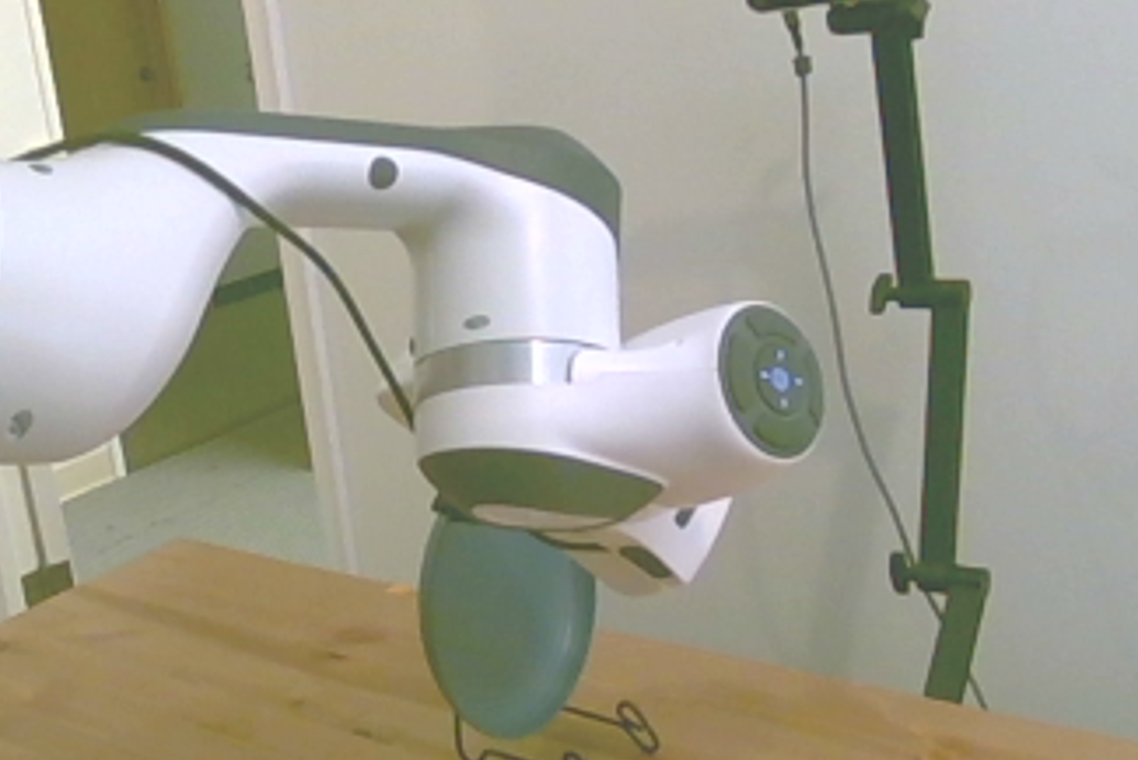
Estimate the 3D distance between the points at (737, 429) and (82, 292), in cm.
28.0
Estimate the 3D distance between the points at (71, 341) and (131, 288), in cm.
2.9
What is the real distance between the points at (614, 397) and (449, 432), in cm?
7.1
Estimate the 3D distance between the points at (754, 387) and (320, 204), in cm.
19.7
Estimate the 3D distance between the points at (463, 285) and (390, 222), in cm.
4.5
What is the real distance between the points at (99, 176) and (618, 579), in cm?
44.1
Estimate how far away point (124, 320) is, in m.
0.462
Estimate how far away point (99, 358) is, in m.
0.457
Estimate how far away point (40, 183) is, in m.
0.462
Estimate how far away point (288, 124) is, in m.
0.549
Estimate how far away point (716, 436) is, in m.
0.579
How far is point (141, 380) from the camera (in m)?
0.471
